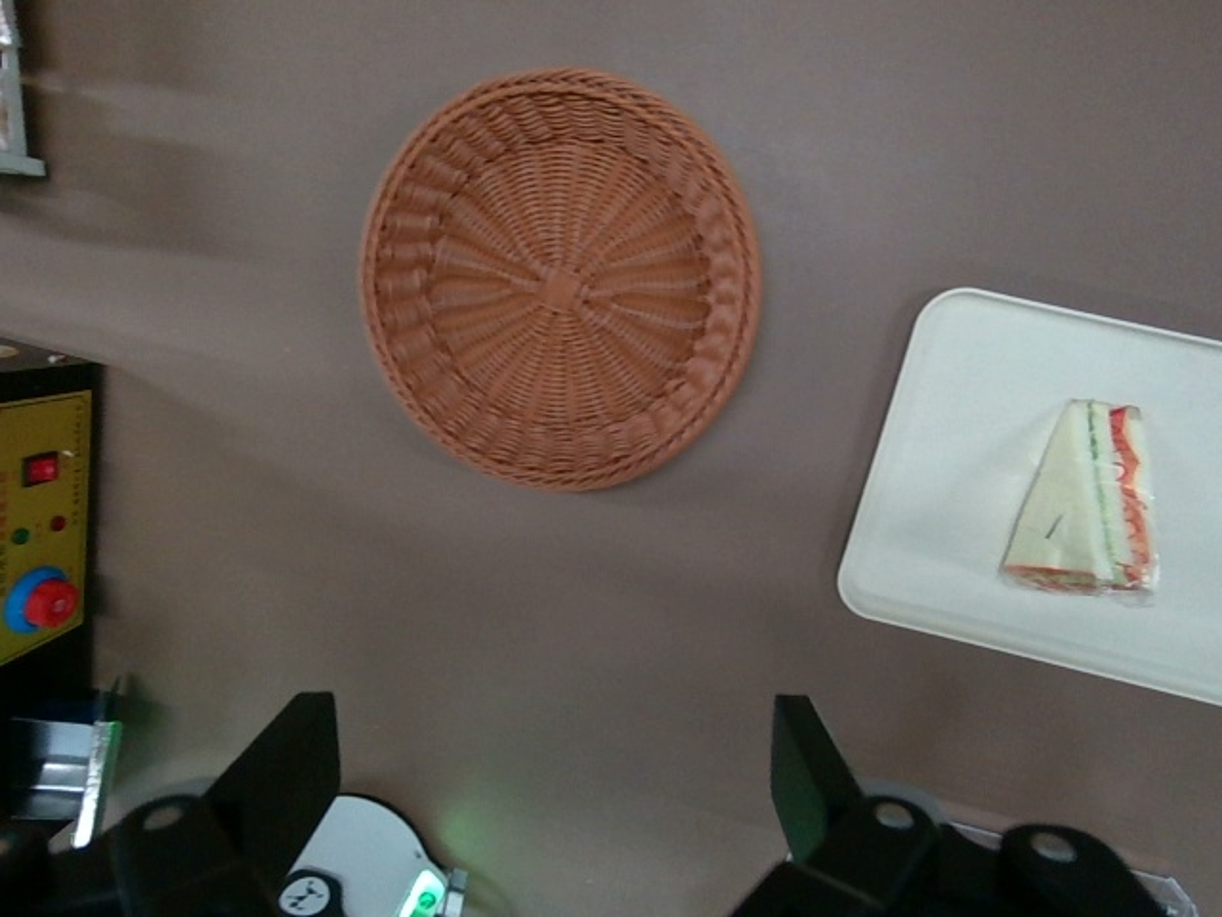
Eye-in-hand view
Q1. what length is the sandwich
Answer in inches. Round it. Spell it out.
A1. six inches

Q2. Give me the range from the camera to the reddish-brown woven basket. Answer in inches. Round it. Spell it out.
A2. twenty-two inches

